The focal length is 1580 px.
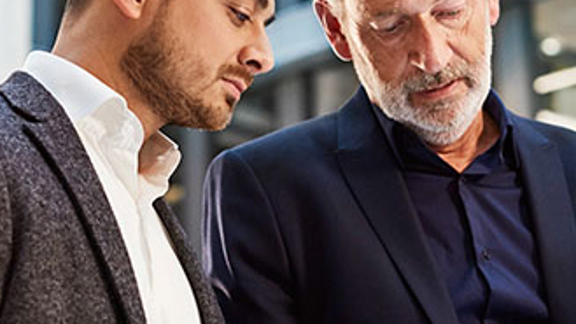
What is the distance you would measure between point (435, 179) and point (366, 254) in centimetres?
22

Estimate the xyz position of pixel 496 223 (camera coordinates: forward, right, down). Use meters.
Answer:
(2.51, 0.33, 0.10)

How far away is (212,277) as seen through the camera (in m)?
2.45

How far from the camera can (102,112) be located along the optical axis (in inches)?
78.6

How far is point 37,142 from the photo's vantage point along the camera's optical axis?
188cm

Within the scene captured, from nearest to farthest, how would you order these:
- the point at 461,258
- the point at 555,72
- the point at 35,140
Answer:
the point at 35,140, the point at 461,258, the point at 555,72

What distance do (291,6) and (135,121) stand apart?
13.4 m

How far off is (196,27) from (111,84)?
0.45 feet

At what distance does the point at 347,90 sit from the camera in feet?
50.7

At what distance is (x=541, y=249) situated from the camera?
245 cm

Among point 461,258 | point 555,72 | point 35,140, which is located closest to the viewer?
point 35,140

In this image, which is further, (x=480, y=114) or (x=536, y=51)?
(x=536, y=51)

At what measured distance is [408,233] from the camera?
2420 millimetres

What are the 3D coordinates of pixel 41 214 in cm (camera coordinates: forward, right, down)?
(178, -28, 6)

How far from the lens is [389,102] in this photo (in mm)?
2515

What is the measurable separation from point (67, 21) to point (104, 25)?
0.08m

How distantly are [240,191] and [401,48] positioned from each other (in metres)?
0.34

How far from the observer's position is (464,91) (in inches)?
97.6

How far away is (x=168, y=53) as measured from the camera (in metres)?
2.06

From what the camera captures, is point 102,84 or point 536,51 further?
point 536,51

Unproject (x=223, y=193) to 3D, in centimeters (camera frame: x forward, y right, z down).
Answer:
(249, -10, 5)

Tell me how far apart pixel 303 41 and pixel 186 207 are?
2.05 m

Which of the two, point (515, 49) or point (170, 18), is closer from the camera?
point (170, 18)
